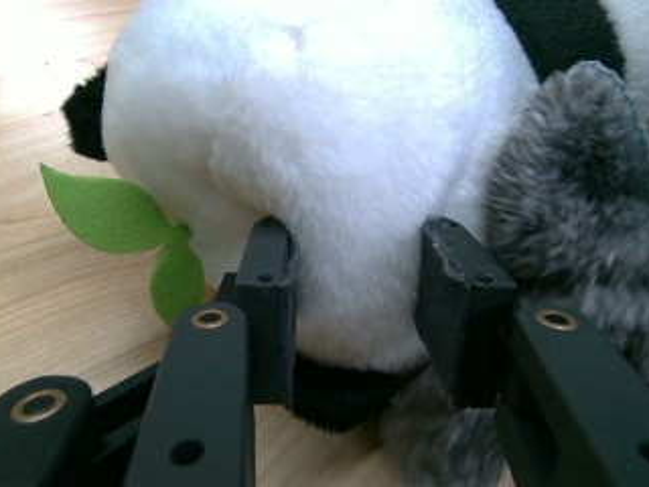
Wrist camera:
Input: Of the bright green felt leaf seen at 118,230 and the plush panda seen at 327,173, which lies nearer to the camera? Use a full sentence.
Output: Of the bright green felt leaf seen at 118,230 and the plush panda seen at 327,173, nearest the camera position is the plush panda.
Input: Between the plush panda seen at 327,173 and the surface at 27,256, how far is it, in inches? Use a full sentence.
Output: The distance separating the surface at 27,256 and the plush panda seen at 327,173 is roughly 4.9 in.
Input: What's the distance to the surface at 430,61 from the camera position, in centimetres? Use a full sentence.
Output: The distance between the lens and the surface at 430,61 is 11.5 cm.
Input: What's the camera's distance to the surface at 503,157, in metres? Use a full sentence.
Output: Seen from the camera, the surface at 503,157 lies at a depth of 0.100 m.
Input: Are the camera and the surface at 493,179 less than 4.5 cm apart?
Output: no
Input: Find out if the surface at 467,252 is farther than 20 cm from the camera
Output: no
